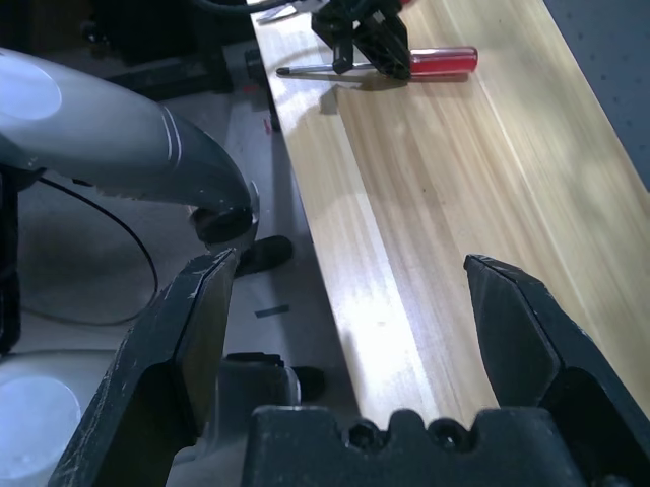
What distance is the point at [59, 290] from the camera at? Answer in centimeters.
Somewhere near 94 centimeters.
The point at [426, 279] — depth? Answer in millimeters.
I'd say 324 millimeters.
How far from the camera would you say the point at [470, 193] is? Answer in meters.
0.34 meters or so.
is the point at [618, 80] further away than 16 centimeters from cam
yes
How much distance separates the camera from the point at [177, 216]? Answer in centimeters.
About 99 centimeters from the camera.
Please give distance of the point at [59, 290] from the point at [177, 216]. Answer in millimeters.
316 millimeters
